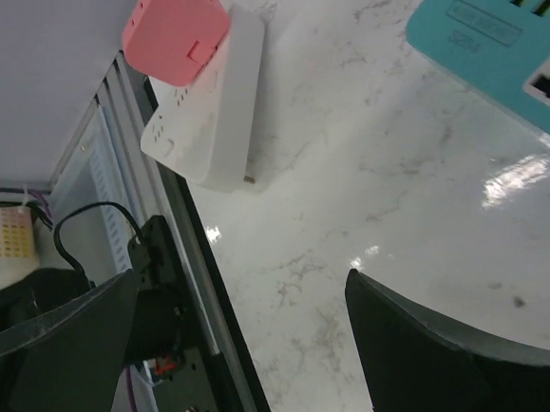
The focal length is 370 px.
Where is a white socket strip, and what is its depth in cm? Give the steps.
Pixel: (197, 133)
Edges: (181, 175), (262, 45)
Apparent size = sqrt((262 - 181)^2 + (175 - 45)^2) = 153 px
True size ≈ 11.2 cm
Depth = focal length * true size / apparent size = 370 * 11.2 / 153 = 27.1 cm
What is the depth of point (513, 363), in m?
0.059
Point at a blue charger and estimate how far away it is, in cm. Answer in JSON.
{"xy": [492, 43], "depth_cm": 15.1}
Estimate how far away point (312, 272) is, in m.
0.250
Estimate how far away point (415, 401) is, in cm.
9.1
